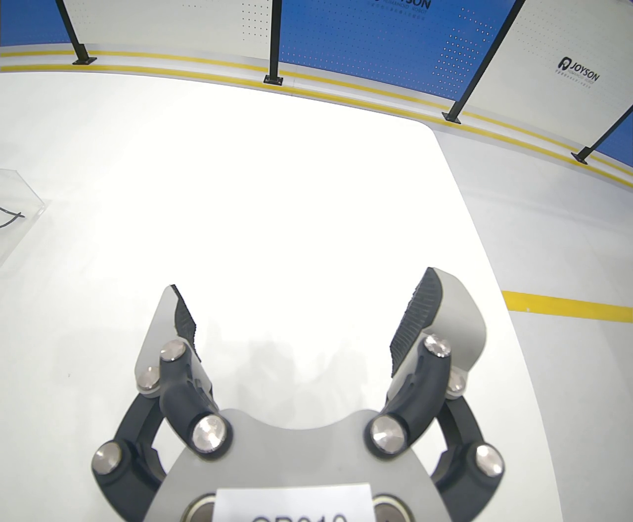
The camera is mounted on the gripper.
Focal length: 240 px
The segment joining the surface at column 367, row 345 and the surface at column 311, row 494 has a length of one hundred sixty millimetres.
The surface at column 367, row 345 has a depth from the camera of two hundred millimetres.
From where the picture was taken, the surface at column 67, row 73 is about three hundred sixty-four millimetres away.
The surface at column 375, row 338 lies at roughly two hundred four millimetres from the camera.
